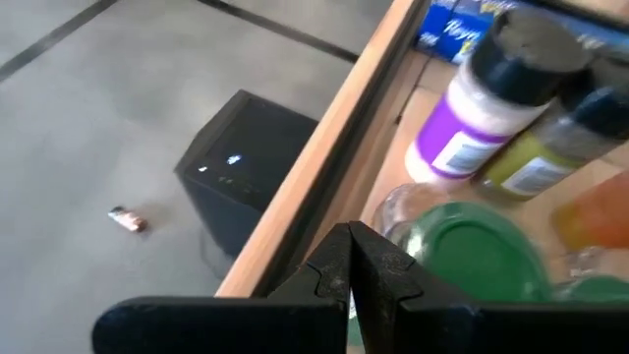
A gripper closing on the lid @ (529, 54) needs an opening of about 38 millimetres.
Comparing the small battery @ (123, 216) and the lid @ (529, 54), the more distant object is the small battery.
